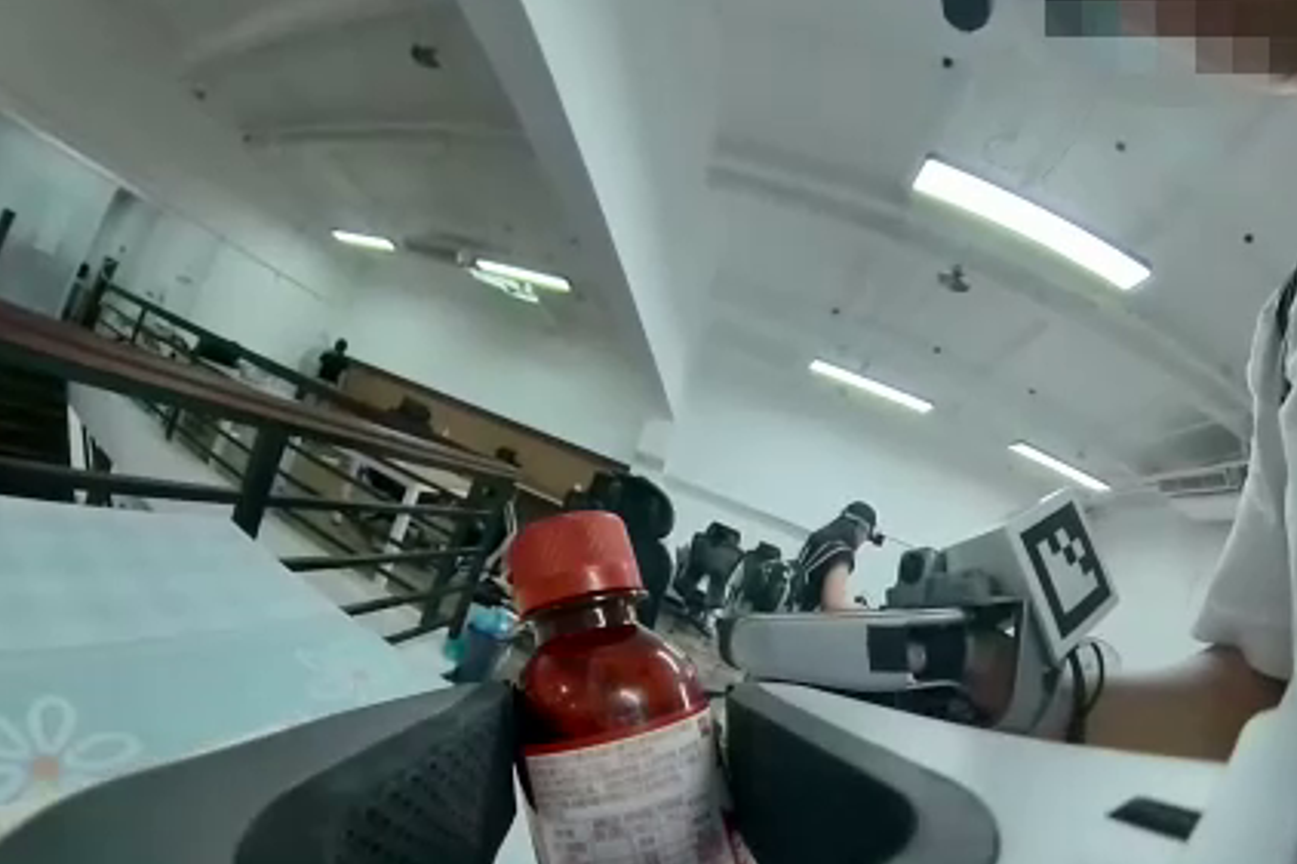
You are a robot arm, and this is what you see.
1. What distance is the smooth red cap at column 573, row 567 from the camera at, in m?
0.098 m.
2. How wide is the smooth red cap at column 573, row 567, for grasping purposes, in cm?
1.8 cm.
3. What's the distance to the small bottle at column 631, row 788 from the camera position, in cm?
7.9 cm.
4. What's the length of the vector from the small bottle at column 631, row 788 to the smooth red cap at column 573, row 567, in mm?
46 mm.
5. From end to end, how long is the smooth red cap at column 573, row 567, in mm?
29 mm.
